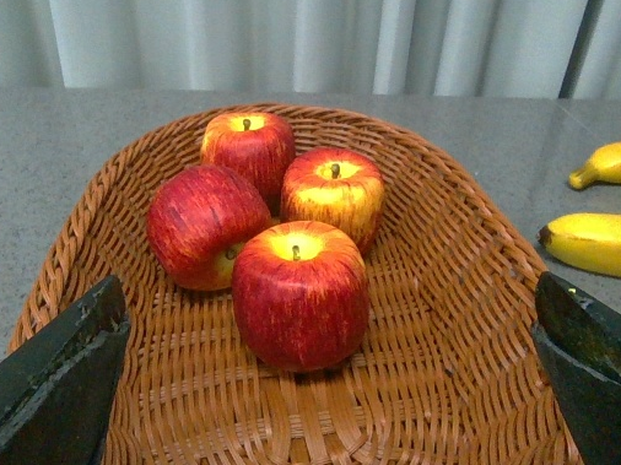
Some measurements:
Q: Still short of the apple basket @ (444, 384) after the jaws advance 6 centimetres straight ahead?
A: Yes
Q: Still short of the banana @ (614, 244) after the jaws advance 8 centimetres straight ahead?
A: Yes
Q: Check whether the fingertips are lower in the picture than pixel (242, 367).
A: No
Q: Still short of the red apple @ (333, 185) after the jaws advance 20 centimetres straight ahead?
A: No
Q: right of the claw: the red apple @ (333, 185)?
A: Yes
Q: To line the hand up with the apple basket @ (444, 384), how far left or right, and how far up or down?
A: 7.4 centimetres to the right / 14.0 centimetres down
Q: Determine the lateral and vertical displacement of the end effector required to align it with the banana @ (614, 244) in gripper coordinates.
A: 21.4 centimetres to the right / 12.9 centimetres down
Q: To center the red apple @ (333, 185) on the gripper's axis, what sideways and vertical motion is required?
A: 2.4 centimetres to the right / 7.8 centimetres down
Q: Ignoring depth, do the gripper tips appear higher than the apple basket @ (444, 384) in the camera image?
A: Yes
